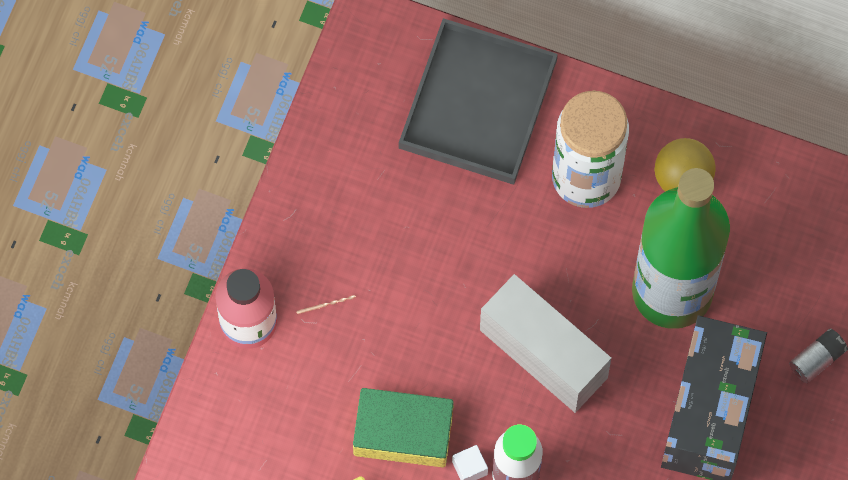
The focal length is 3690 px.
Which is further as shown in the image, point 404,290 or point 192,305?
point 192,305

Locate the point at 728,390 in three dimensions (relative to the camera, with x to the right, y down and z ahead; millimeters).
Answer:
(274, 136, 3323)

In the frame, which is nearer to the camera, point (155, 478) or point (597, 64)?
point (155, 478)

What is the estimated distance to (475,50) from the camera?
11.499 ft

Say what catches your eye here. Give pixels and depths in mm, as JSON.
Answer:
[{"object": "tray", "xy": [478, 101], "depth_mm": 3489}, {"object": "box", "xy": [714, 399], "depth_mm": 3320}]

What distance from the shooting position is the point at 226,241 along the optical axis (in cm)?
432.9

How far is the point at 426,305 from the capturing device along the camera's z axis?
3429 millimetres

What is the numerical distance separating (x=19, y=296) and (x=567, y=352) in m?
1.136

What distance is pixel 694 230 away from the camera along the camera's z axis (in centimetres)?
320.9

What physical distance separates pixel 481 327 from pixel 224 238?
0.968 metres

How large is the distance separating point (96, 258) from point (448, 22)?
3.104ft

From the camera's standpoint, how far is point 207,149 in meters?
4.364

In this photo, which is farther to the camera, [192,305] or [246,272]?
[192,305]

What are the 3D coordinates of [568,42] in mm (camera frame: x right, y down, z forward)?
(147, -201, 3757)

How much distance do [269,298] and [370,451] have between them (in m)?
0.168

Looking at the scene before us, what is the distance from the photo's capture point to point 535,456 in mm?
3284

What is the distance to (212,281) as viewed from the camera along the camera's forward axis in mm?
4313

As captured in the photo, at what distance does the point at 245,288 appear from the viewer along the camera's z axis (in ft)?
10.876
